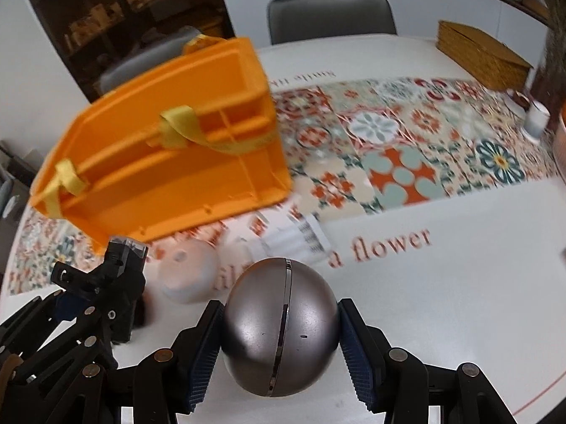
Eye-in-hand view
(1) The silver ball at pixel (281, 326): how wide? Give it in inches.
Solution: ~2.0 in.
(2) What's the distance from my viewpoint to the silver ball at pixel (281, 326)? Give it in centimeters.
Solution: ~9.7 cm.
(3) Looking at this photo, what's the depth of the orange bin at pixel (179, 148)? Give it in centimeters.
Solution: ~19.8 cm.
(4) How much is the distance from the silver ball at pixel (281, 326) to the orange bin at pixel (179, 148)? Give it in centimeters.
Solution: ~17.3 cm.
